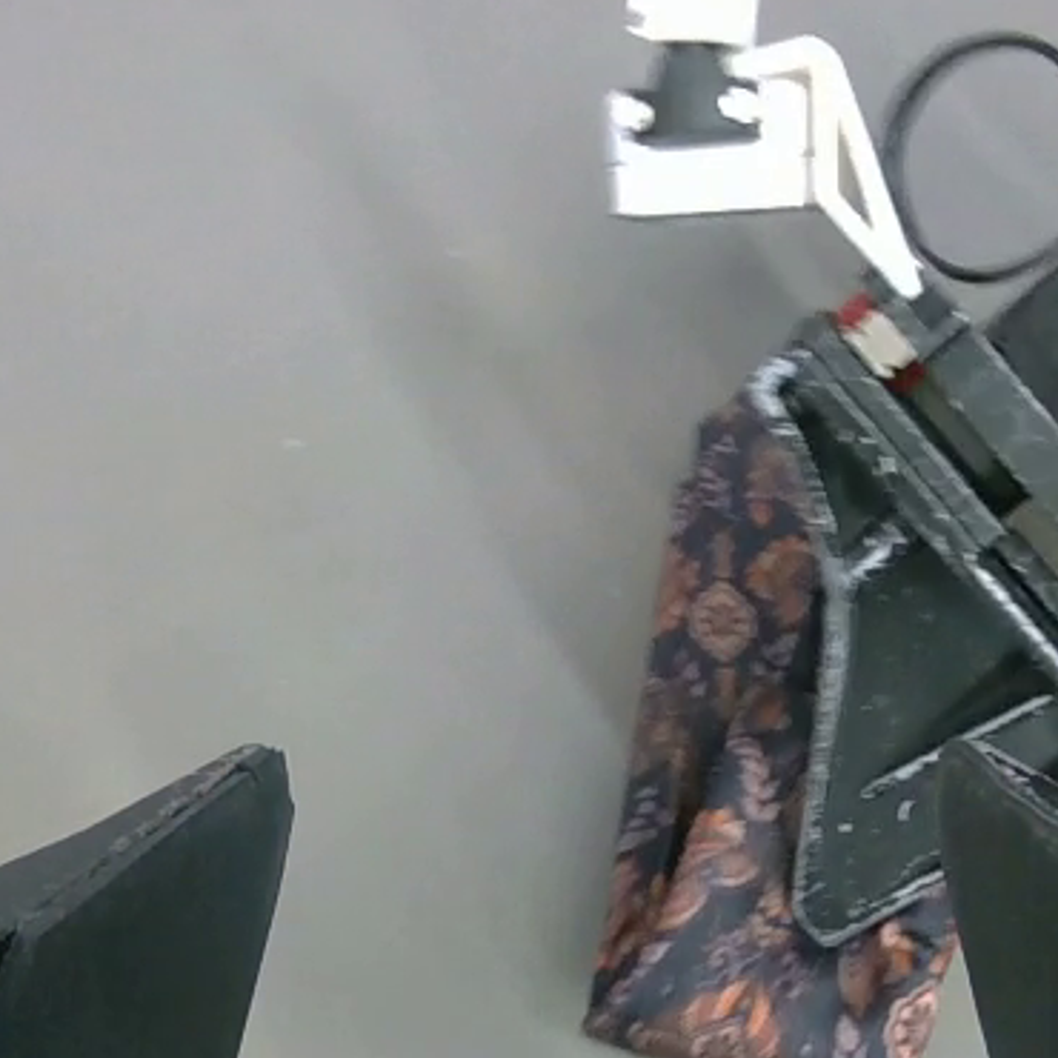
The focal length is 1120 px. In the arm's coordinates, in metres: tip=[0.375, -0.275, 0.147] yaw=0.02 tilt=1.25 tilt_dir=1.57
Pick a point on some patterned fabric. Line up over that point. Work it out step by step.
Patterned fabric: at (710, 985)
Spot straight below the gripper: (595, 907)
Error right in the picture ≈ 0.023 m
Error up in the picture ≈ -0.020 m
Picture right, in the arm's axes = (cos(yaw), sin(yaw)) = (cos(0.02), sin(0.02)) = (1.000, 0.020)
Picture up, in the arm's axes = (-sin(yaw), cos(yaw)) = (-0.020, 1.000)
Move = error right × picture right + error up × picture up = 0.023 × (1.000, 0.020) + (-0.020) × (-0.020, 1.000) = (0.023, -0.020) m
New position = tip + move = (0.375, -0.275) + (0.023, -0.020) = (0.398, -0.295) m
Distance to move = √(0.023² + (-0.020)²) = 0.030 m
Lined up before the move (within 0.02 m)? 0.030 ≥ 0.02, so no
